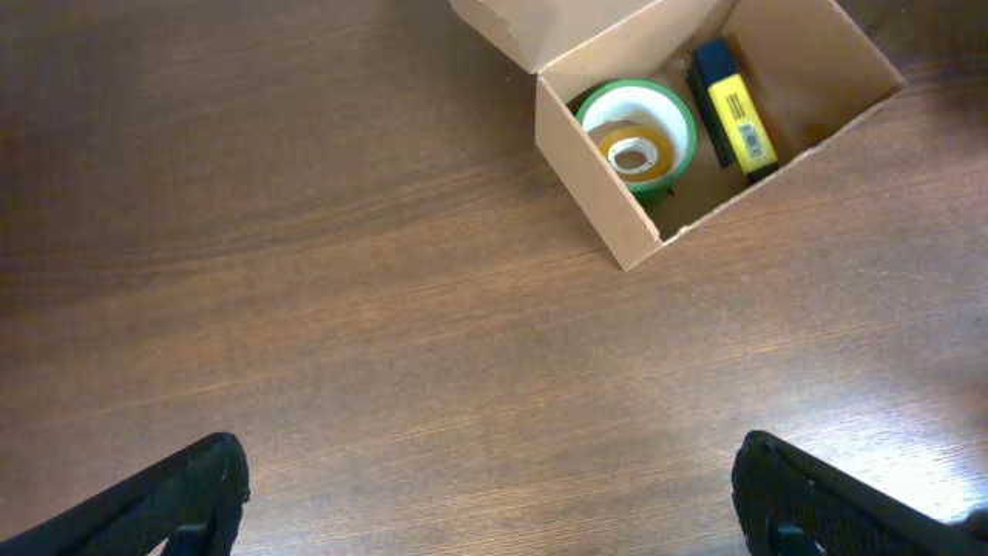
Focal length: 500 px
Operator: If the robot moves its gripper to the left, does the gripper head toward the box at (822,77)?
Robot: no
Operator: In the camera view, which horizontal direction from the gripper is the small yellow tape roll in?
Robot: right
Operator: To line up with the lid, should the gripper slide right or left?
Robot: right
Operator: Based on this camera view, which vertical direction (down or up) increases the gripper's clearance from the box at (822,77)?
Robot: down
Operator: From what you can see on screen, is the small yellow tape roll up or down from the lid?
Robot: down
